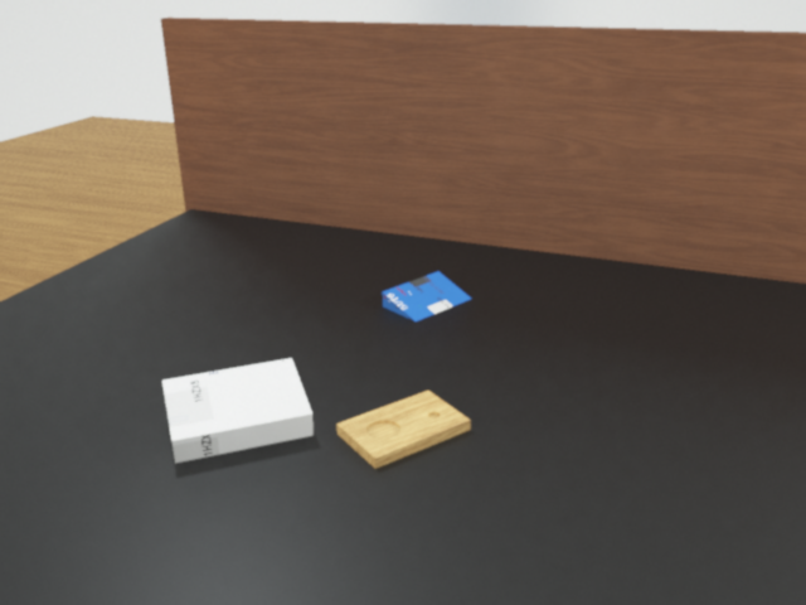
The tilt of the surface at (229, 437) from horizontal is 80 degrees.
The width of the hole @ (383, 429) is 32 mm.
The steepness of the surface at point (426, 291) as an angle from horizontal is 18 degrees.
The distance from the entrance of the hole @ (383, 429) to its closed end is 3 mm.
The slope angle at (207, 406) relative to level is 10 degrees.
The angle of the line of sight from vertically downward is 66 degrees.
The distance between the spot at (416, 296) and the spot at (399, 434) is 308 mm.
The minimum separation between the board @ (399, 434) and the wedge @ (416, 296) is 182 mm.
